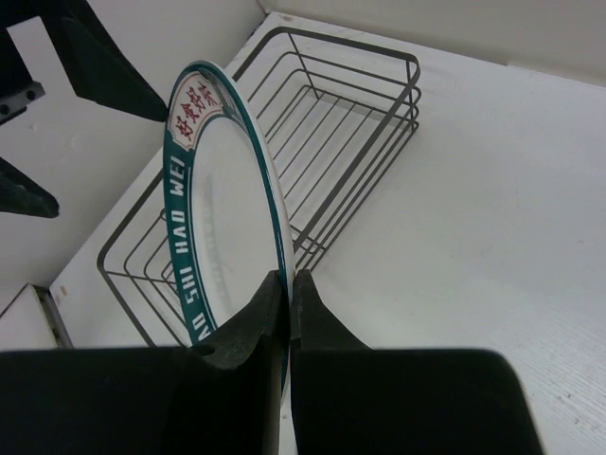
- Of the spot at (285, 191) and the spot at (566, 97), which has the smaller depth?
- Between the spot at (285, 191) and the spot at (566, 97), the lens is nearest to the spot at (566, 97).
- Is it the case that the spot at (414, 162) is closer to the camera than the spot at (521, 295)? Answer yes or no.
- No.
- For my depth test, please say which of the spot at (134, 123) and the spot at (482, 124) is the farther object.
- Of the spot at (134, 123) and the spot at (482, 124), the more remote from the camera is the spot at (134, 123).
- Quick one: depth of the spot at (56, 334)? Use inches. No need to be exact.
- The camera's distance to the spot at (56, 334) comes out to 26 inches.
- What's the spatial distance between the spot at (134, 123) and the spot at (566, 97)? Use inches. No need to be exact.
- The spot at (134, 123) and the spot at (566, 97) sit about 27 inches from each other.
